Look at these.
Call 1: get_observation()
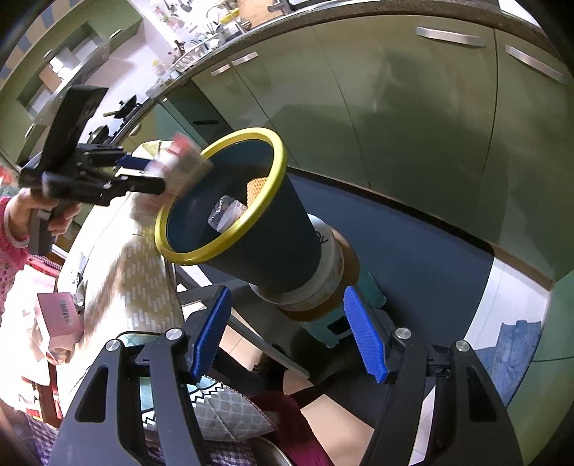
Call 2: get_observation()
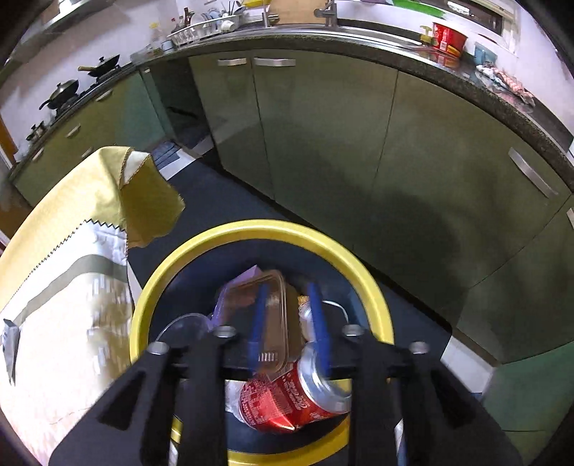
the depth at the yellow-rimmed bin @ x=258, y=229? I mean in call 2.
0.216 m.
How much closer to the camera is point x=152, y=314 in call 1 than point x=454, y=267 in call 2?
0.273 m.
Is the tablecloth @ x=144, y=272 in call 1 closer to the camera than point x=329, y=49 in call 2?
Yes.
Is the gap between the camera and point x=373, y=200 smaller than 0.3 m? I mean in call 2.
No.
